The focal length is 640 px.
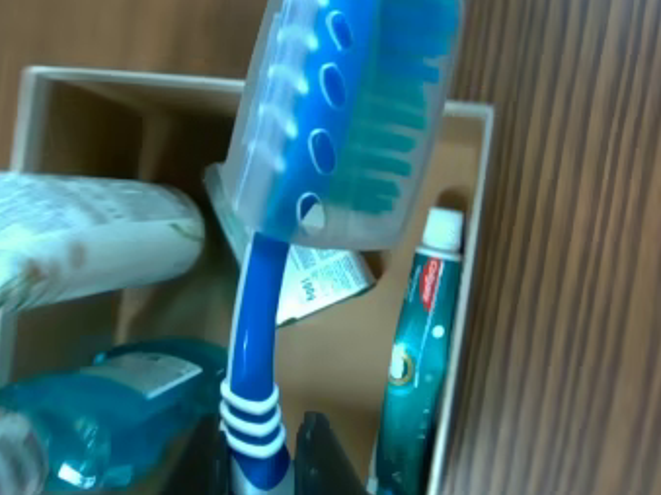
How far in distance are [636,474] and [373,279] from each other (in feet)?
0.477

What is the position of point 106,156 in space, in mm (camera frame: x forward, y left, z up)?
(309, 114, 46)

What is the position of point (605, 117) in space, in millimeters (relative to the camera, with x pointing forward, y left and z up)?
(299, -124, 60)

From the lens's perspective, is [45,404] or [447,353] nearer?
[45,404]

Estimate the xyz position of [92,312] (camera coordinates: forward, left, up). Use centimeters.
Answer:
(32.1, 12.5, -3.4)

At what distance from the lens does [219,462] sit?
0.254ft

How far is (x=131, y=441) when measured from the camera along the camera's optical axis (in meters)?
0.222

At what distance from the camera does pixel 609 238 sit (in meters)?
0.300

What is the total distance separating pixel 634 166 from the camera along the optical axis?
0.297 metres

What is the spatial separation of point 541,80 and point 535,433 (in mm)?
165

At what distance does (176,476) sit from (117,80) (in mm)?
210

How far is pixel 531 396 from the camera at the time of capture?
1.015 ft

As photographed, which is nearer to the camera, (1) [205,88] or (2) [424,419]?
(1) [205,88]

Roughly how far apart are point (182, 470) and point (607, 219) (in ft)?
0.889

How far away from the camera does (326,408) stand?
329mm

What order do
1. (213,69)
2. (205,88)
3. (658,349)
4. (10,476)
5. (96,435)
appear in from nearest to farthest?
(10,476) → (96,435) → (205,88) → (658,349) → (213,69)

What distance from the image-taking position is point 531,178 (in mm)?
306

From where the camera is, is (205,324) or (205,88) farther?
(205,324)

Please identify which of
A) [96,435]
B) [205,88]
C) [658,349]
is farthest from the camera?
[658,349]

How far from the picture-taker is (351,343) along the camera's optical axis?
0.325m

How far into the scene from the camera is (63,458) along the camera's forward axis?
0.679 ft

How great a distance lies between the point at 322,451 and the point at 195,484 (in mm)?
17

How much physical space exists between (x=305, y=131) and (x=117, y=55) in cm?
30.8
